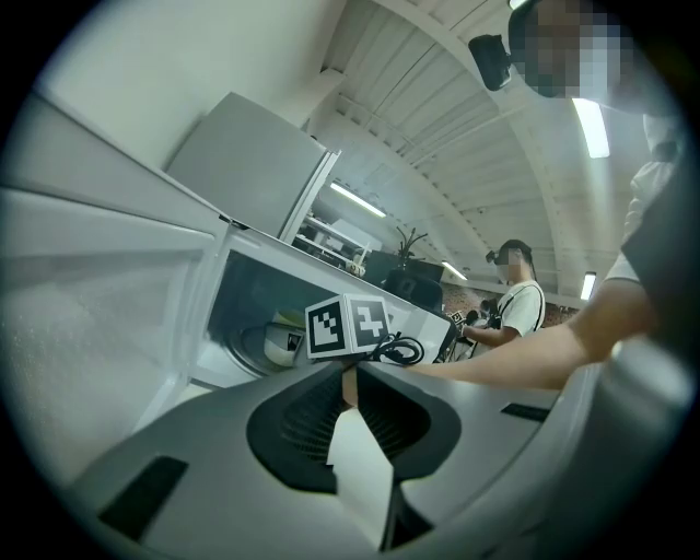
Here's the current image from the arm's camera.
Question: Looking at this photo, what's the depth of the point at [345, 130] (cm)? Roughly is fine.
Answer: Roughly 176 cm from the viewpoint.

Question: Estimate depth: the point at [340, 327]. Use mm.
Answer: Depth: 152 mm.

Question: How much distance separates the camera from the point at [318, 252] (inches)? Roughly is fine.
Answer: 126 in or so.

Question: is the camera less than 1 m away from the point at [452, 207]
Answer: no

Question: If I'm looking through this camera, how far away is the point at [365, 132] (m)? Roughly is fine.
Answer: The depth is 1.81 m.

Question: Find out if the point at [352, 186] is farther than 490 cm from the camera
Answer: no

